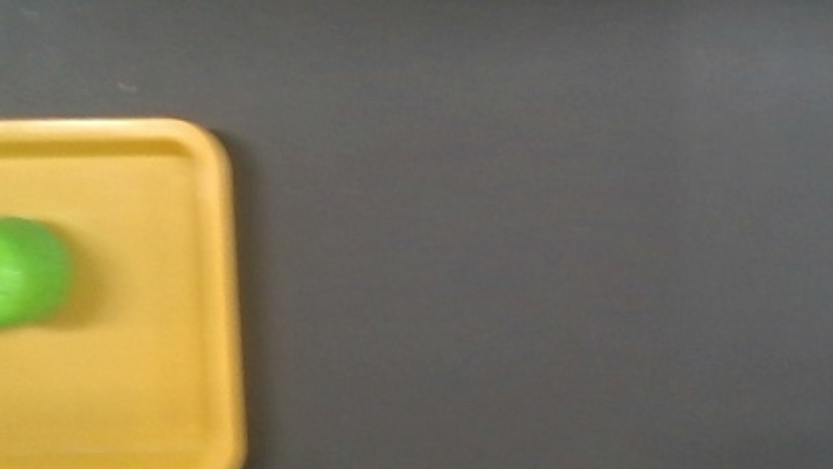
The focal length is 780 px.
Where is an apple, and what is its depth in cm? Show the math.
Pixel: (3, 276)
Opposite edges: (2, 218), (2, 329)
Size in the image = 329 - 218 = 111 px
Actual size ≈ 7.5 cm
Distance = focal length * actual size / size in the image = 780 * 7.5 / 111 = 52.7 cm
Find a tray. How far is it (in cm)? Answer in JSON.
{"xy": [103, 405], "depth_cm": 57.1}
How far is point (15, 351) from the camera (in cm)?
56.3
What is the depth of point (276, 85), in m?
0.55
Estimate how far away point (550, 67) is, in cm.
55.4
